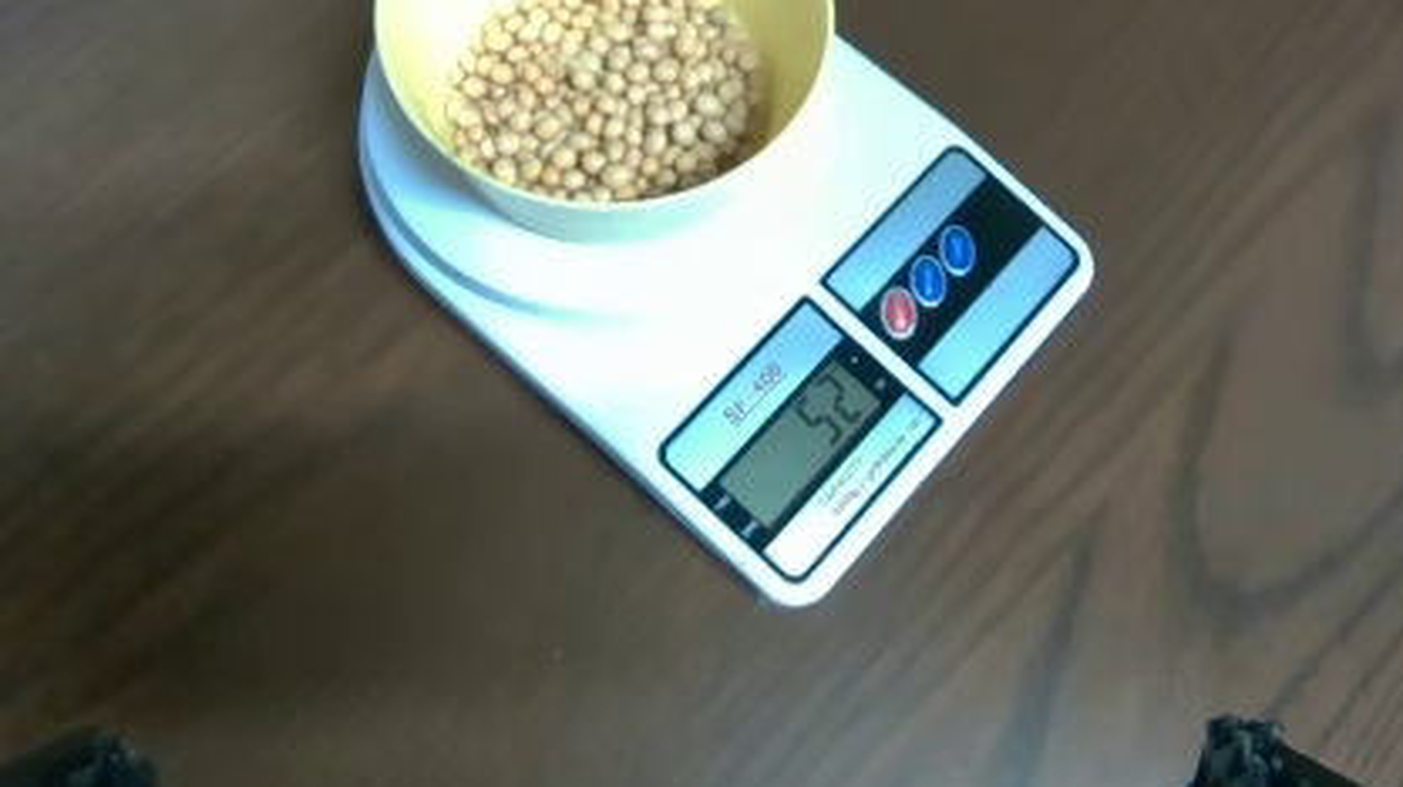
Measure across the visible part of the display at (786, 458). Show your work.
True span: about 5.0 cm
Edges: (742, 507), (856, 384)
Span in pixels = sqrt((856 - 742)^2 + (507 - 384)^2) = 168 px
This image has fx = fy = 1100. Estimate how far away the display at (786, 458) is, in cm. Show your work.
Distance from the camera = focal length * true span / span in pixels = 1100 * 5.0 / 168 = 32.7 cm
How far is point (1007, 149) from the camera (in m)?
0.371
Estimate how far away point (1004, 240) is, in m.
0.338
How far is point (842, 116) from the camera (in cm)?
34.4
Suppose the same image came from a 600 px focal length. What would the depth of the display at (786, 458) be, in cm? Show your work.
Distance from the camera = focal length * true span / span in pixels = 600 * 5.0 / 168 = 17.9 cm
